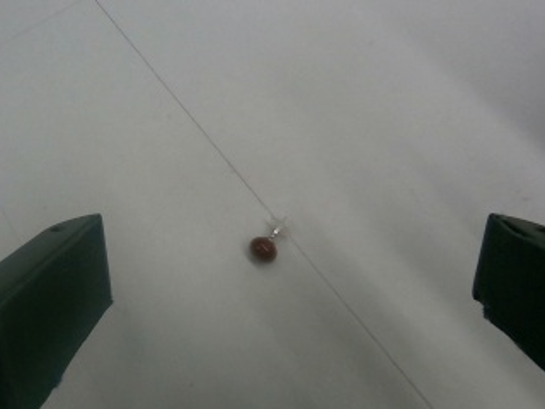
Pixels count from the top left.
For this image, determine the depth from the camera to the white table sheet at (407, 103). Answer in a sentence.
In this image, the depth of the white table sheet at (407, 103) is roughly 176 millimeters.
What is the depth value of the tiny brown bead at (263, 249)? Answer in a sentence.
From the viewpoint of this photo, the tiny brown bead at (263, 249) is 145 millimeters away.
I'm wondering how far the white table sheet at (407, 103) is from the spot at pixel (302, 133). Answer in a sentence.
The estimated distance from the white table sheet at (407, 103) to the spot at pixel (302, 133) is 52 millimeters.
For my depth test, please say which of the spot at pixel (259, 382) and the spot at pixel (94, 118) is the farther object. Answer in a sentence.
Ranking the spot at pixel (259, 382) and the spot at pixel (94, 118) by depth, the farther comes out as the spot at pixel (94, 118).
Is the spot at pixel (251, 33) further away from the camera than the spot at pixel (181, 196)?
yes
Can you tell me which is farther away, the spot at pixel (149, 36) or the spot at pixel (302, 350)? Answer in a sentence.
As for the spot at pixel (149, 36) and the spot at pixel (302, 350), the farther away is the spot at pixel (149, 36).
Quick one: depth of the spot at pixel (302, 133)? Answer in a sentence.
The spot at pixel (302, 133) has a depth from the camera of 170 millimeters.
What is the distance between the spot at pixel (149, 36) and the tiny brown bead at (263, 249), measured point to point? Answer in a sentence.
The spot at pixel (149, 36) and the tiny brown bead at (263, 249) are 129 millimeters apart.
